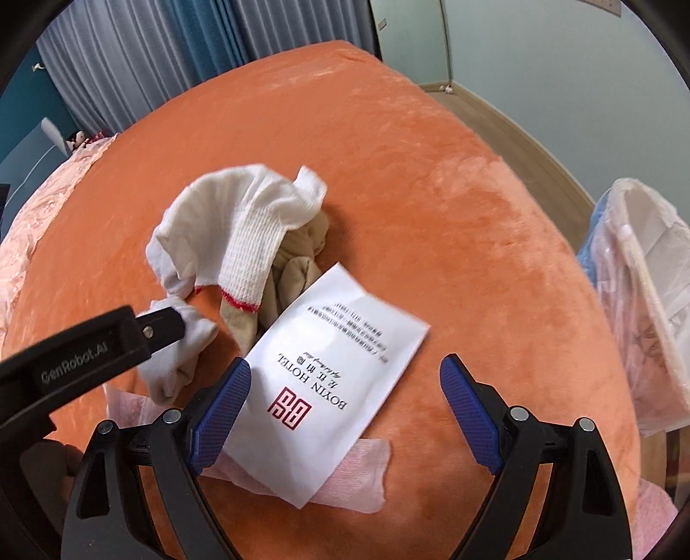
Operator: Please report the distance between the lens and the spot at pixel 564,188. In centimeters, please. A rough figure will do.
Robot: approximately 80 centimeters
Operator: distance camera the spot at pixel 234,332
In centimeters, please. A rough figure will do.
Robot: approximately 12 centimeters
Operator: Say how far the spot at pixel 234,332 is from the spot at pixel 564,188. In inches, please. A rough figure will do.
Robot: approximately 51 inches
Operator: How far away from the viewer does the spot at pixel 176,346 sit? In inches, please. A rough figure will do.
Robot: approximately 5 inches
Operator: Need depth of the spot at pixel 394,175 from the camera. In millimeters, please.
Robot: approximately 200 millimeters
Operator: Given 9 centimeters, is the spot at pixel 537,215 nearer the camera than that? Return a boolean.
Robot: false
